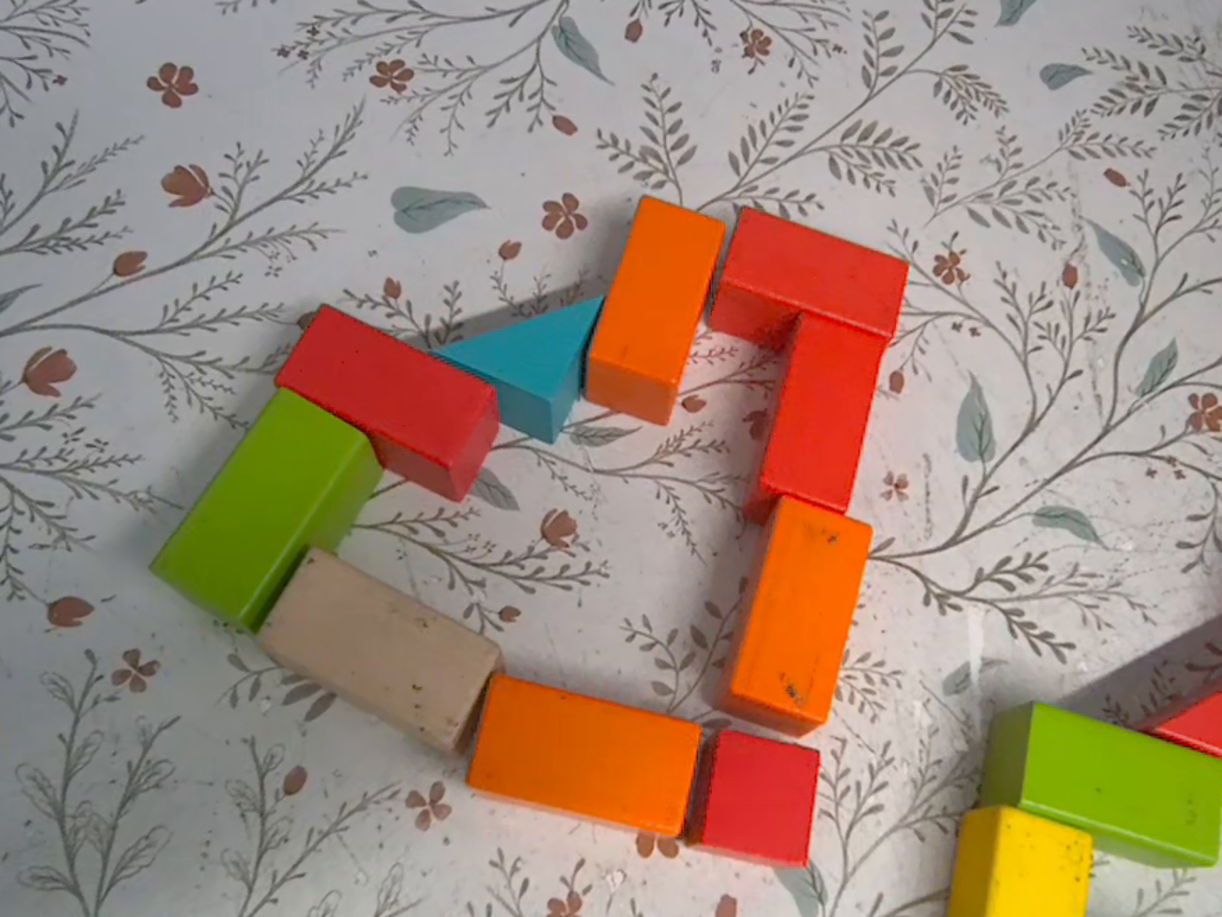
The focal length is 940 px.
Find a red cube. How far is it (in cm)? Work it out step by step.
Location: (755, 807)
Edges: (704, 783), (814, 812)
Apparent span = √((814 - 704)² + (812 - 783)²) = 114 px
True span ≈ 3.1 cm
Depth = focal length × true span / apparent span = 940 × 3.1 / 114 = 25.6 cm
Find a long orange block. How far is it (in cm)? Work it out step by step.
Location: (821, 546)
Edges: (770, 726), (830, 512)
Apparent span = √((830 - 770)² + (726 - 512)²) = 222 px
True span ≈ 6.2 cm
Depth = focal length × true span / apparent span = 940 × 6.2 / 222 = 26.3 cm
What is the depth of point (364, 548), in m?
0.290
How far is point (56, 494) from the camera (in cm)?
28.3
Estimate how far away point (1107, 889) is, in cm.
28.9
